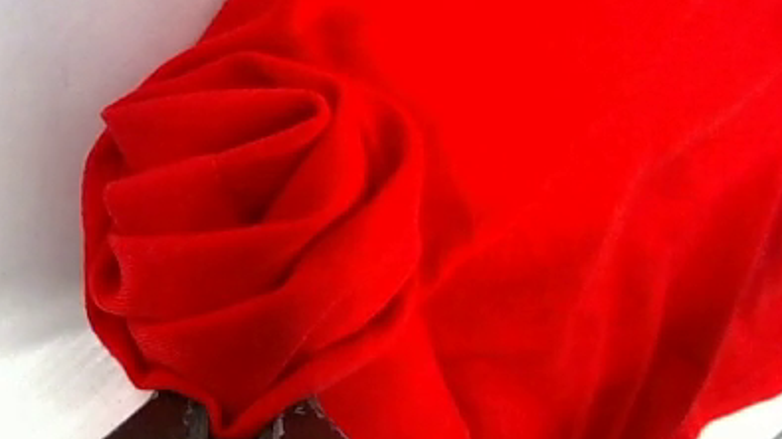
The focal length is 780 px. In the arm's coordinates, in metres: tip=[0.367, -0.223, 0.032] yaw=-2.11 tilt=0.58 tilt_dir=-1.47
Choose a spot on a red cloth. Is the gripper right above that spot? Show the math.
Red cloth: pixel (525, 169)
Spot straight below the gripper: (210, 306)
Error right in the picture ~ 0.068 m
Error up in the picture ~ 0.024 m
Picture right, in the arm's axes = (cos(yaw), sin(yaw)) = (cos(-2.11), sin(-2.11)) = (-0.513, -0.858)
Picture up, in the arm's axes = (-sin(yaw), cos(yaw)) = (0.858, -0.513)
Move = error right * picture right + error up * picture up = 0.068 * (-0.513, -0.858) + 0.024 * (0.858, -0.513) = (-0.014, -0.071) m
Target = tip + move = (0.367, -0.223) + (-0.014, -0.071) = (0.353, -0.294) m
Length of the move = sqrt((-0.014)**2 + (-0.071)**2) = 0.072 m
Lined up (within 0.02 m)? 0.072 >= 0.02, so no
